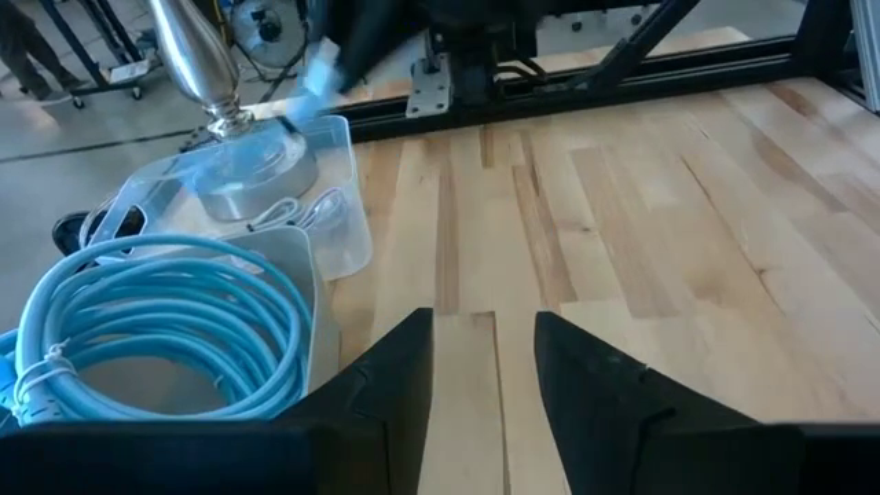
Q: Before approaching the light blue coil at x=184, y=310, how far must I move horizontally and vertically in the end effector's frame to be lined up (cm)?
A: 15.8cm left, 6.1cm down.
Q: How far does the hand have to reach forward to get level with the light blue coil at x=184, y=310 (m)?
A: 0.128m.
